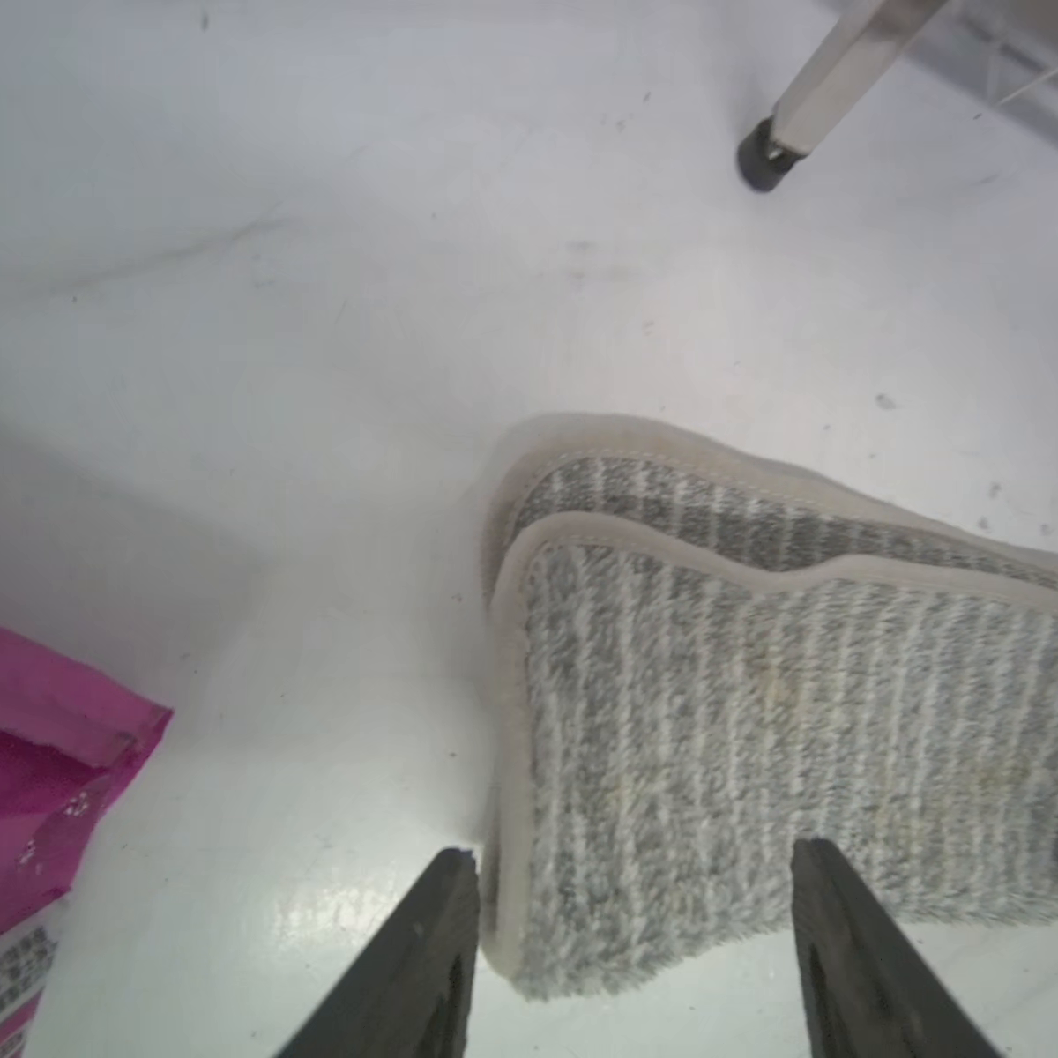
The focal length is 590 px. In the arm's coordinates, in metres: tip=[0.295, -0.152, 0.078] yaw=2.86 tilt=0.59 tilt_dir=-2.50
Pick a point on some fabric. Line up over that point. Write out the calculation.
Fabric: at (888, 707)
Spot straight below the gripper: (508, 735)
Error right in the image: about 0.122 m
Error up in the image: about -0.004 m
Image right, in the arm's axes = (cos(yaw), sin(yaw)) = (cos(2.86), sin(2.86)) = (-0.961, 0.278)
Image up, in the arm's axes = (-sin(yaw), cos(yaw)) = (-0.278, -0.961)
Move = error right * image right + error up * image up = 0.122 * (-0.961, 0.278) + (-0.004) * (-0.278, -0.961) = (-0.116, 0.038) m
Goal = tip + move = (0.295, -0.152) + (-0.116, 0.038) = (0.179, -0.114) m
Distance to move = sqrt((-0.116)^2 + 0.038^2) = 0.122 m
Lined up to begin with (within 0.02 m)? 0.122 >= 0.02, so no
